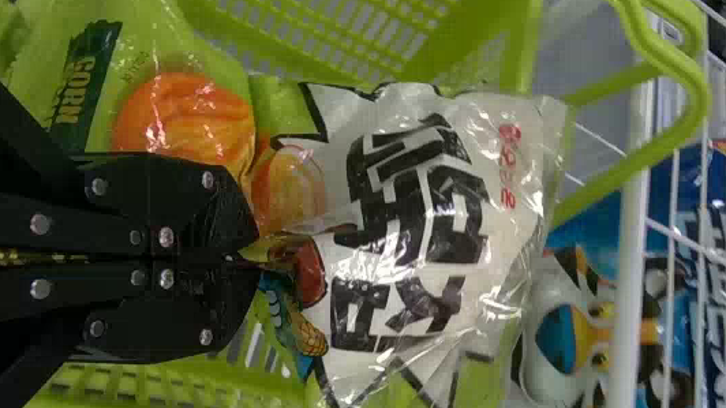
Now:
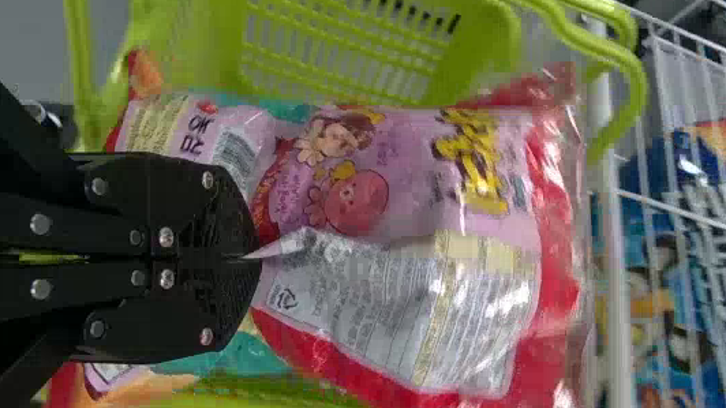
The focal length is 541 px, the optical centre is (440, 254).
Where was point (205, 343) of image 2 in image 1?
on the gripper
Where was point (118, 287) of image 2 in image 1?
on the gripper
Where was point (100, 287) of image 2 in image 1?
on the gripper
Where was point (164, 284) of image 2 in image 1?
on the gripper
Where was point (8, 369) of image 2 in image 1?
on the gripper
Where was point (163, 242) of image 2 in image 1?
on the gripper
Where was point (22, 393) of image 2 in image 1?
on the gripper
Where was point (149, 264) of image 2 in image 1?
on the gripper
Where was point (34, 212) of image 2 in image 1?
on the gripper
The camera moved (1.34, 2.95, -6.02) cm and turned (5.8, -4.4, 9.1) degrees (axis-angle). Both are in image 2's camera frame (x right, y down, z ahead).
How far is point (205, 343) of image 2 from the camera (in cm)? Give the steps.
In image 1: it moves with the camera, so can't triangulate
Depth by eye ~ 15.2 cm
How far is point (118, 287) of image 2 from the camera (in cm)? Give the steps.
In image 1: it moves with the camera, so can't triangulate
Depth by eye ~ 11.4 cm
